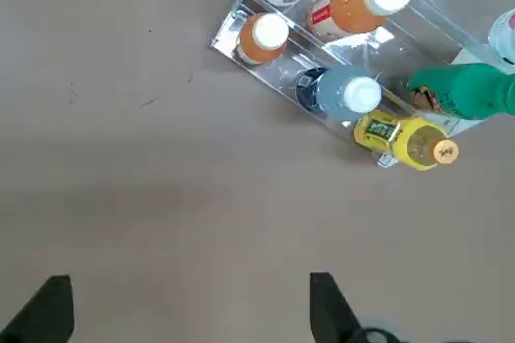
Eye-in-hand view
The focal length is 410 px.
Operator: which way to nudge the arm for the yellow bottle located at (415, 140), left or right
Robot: right
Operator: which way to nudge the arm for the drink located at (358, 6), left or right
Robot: right
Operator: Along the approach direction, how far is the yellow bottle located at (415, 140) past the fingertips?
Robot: 34.2 centimetres
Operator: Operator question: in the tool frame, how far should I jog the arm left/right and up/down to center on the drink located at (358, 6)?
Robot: right 14.5 centimetres and up 15.0 centimetres
